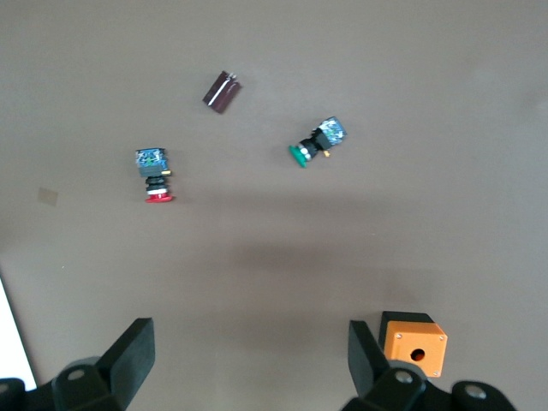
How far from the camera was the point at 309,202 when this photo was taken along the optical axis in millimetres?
509

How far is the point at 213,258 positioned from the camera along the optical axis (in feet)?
1.737

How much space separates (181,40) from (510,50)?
0.464 meters

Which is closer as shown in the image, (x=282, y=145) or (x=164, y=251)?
(x=282, y=145)

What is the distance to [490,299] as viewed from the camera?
21.07 inches

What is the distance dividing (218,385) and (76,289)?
0.291 meters

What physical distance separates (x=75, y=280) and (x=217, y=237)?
9.78 inches

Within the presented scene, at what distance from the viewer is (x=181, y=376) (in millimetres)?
573

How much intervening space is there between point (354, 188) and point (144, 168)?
1.022 ft

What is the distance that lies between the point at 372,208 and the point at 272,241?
16.2cm

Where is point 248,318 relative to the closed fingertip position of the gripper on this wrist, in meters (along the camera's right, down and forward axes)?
(-0.035, 0.126, 0.385)

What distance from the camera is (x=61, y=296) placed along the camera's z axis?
547mm

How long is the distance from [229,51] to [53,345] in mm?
565

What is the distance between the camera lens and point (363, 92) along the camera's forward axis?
18.72 inches

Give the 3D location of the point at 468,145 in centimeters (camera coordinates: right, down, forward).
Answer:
(28.6, -9.2, 48.8)

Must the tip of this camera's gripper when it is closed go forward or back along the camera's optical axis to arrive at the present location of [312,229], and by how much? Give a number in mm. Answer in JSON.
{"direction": "forward", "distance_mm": 354}

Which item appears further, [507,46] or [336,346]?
[336,346]

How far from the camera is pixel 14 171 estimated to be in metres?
0.507

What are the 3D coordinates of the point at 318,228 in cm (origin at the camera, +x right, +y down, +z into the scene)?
(6.5, 3.3, 51.7)

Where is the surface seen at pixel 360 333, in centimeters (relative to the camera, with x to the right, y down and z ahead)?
(3.4, 5.1, 13.3)

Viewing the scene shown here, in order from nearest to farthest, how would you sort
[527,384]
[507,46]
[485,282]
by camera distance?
[507,46], [485,282], [527,384]

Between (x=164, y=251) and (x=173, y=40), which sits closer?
(x=173, y=40)

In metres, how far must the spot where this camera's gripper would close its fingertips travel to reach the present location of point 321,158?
0.365

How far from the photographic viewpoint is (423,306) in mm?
540

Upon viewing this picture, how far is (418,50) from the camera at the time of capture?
46.3 cm

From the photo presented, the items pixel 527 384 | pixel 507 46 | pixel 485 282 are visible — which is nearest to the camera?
pixel 507 46

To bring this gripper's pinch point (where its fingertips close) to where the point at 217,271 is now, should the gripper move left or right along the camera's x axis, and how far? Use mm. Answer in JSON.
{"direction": "left", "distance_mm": 84}
